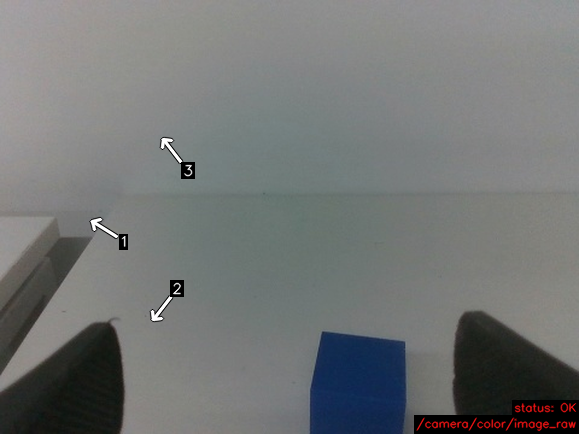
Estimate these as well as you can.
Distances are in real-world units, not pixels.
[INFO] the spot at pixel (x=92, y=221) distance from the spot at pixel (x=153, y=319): 0.27 metres
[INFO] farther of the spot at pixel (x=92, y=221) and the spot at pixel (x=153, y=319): the spot at pixel (x=92, y=221)
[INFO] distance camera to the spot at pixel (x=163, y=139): 0.61 metres
